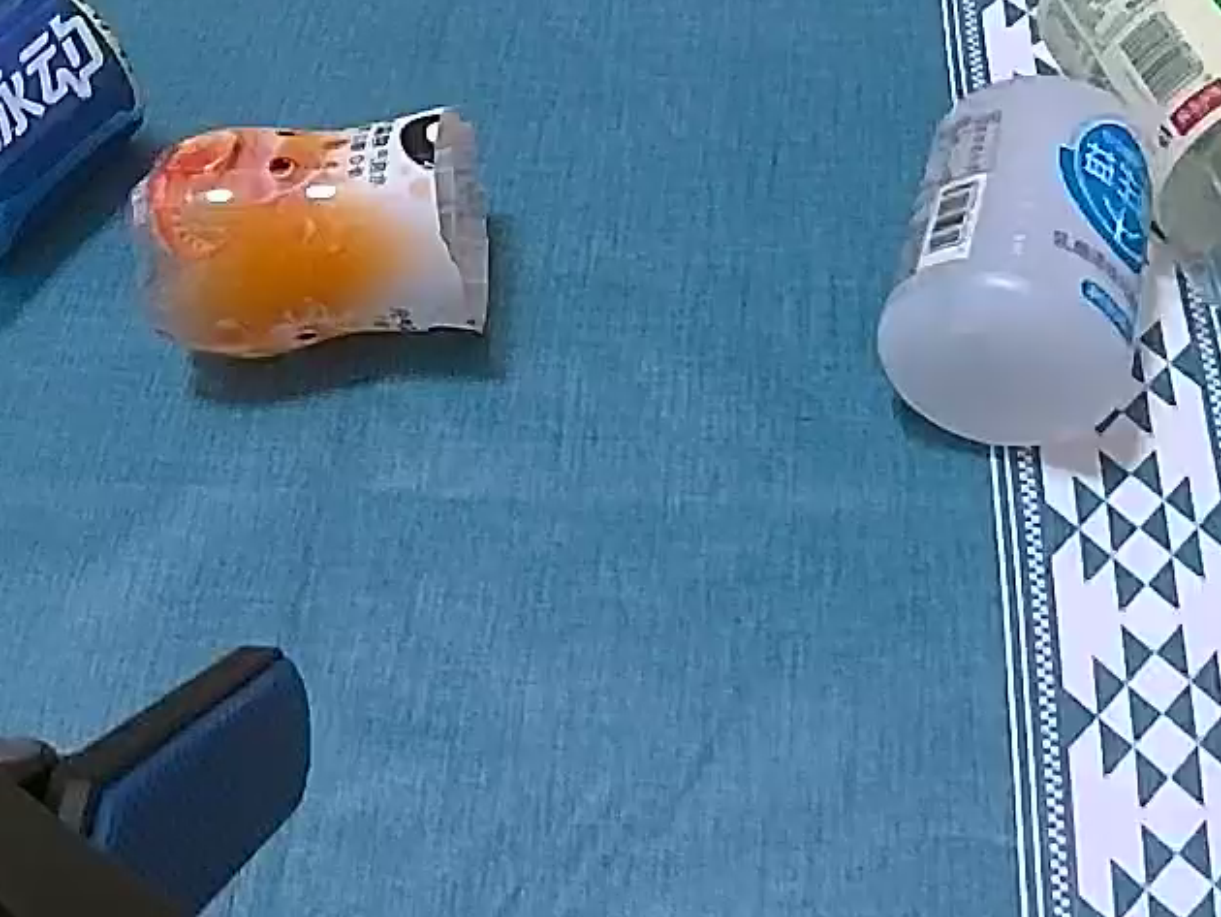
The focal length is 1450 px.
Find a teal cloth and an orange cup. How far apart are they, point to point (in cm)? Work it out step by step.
Teal cloth: pixel (663, 487), depth ≈ 35.2 cm
Orange cup: pixel (314, 235), depth ≈ 33.6 cm
Offset in the image plane ≈ 10.3 cm
Depth offset = 35.2 - 33.6 = 1.6 cm
Total distance = √(offset in the image plane² + depth offset²) = √(10.3² + 1.6²) = 10.4 cm
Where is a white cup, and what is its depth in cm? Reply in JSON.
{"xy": [1022, 254], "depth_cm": 31.9}
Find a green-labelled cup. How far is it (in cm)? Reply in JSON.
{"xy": [1206, 109], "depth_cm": 35.5}
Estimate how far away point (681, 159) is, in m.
0.420
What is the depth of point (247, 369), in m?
0.373
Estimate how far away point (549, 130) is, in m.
0.428
